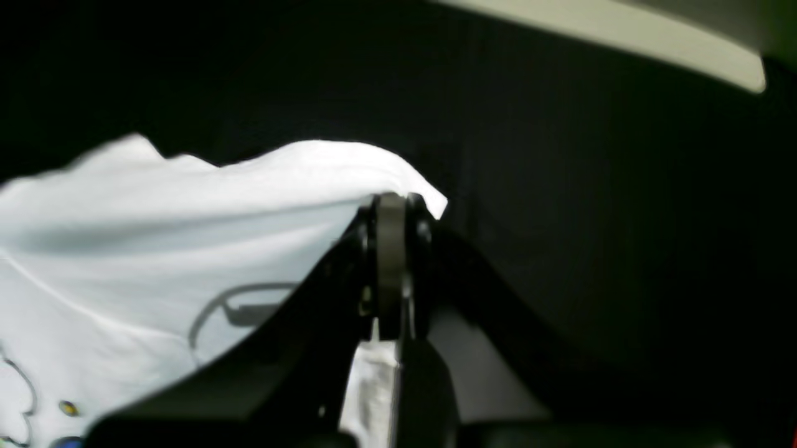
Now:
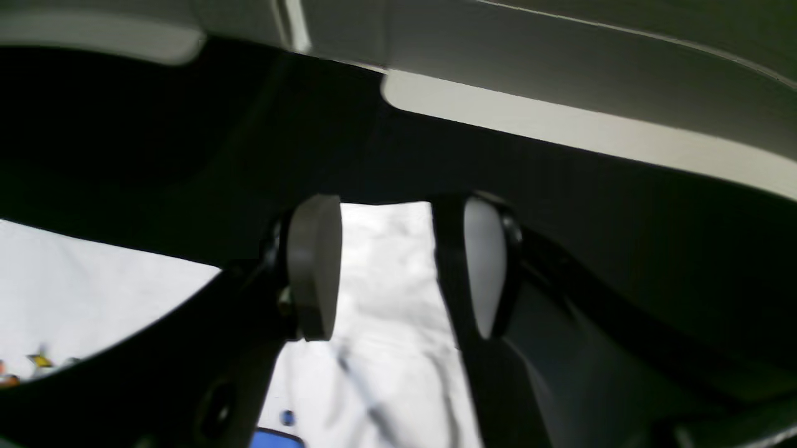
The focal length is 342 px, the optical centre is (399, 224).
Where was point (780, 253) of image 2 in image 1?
[690, 137]
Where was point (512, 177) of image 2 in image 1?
[425, 50]
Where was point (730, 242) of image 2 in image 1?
[643, 126]
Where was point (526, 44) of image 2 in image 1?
out of view
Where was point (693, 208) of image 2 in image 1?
[612, 90]
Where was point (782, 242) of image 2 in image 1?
[694, 127]
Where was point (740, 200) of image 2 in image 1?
[661, 83]
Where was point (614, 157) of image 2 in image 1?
[538, 34]
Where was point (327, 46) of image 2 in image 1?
out of view
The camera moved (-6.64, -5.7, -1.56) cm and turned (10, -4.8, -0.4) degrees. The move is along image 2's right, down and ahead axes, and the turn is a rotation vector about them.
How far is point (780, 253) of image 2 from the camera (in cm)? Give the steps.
Match in image 1: (690, 137)
Lens distortion: too large to triangulate
Depth by eye ≈ 34.3 cm
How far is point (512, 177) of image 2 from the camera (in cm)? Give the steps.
Match in image 1: (425, 50)
Lens distortion: small
With the camera's turn undone = (425, 50) rotated by (-10, 4.8, 0.4) degrees = (452, 119)
Shift in x = 452 − 512 = -60 px
Pixels from centre = 452 − 399 = 53 px
Depth = (focal length × move right − pixels from centre × move ahead) / shift = (342 × (-6.64) − 53 × (-1.56)) / (-60) = (-2270.88 − (-82.68)) / (-60) = -2188.2 / (-60) = 36.5 cm
